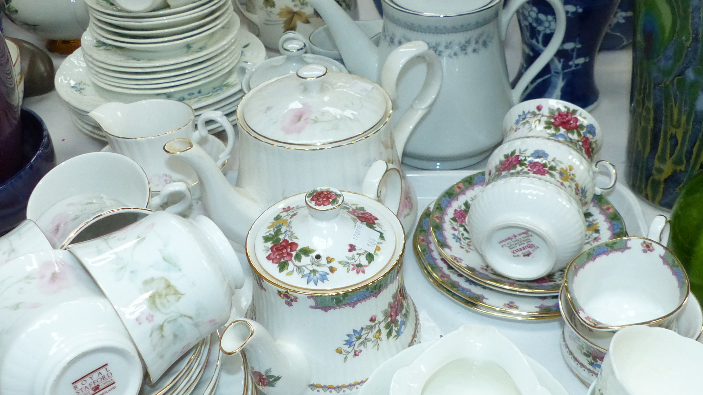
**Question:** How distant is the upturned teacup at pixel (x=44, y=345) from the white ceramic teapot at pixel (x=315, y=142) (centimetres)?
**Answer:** approx. 23.8 cm

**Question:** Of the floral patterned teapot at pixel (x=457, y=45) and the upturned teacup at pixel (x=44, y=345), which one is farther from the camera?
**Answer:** the floral patterned teapot

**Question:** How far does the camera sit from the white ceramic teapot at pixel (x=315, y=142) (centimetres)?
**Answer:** approx. 72.5 cm

